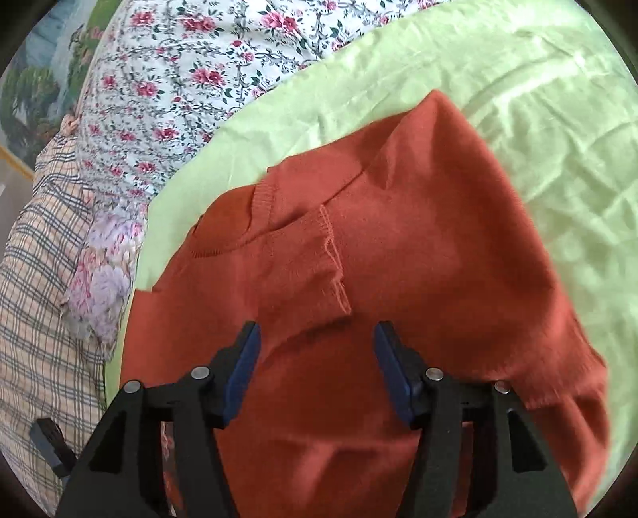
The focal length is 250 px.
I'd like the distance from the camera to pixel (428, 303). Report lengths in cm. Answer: 11.2 centimeters
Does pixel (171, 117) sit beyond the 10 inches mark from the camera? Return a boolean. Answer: True
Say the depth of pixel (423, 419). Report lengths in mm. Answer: 62 millimeters
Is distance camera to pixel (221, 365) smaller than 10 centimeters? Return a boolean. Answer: True
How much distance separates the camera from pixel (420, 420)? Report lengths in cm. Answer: 6.2 centimeters
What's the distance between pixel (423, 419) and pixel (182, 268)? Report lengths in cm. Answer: 28.8 centimeters
